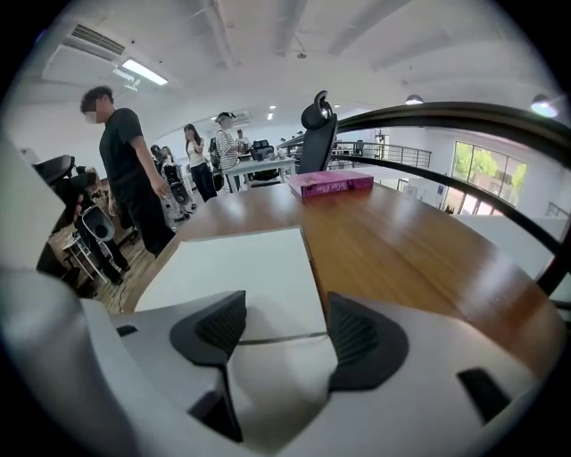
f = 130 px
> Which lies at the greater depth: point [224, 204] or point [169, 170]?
point [169, 170]
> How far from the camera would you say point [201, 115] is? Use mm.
2577 millimetres
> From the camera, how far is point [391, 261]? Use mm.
130 millimetres
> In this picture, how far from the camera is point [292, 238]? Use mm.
185 millimetres
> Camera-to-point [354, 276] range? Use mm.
125 millimetres
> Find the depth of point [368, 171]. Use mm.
4051 millimetres
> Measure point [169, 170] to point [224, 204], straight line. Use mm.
2602 millimetres
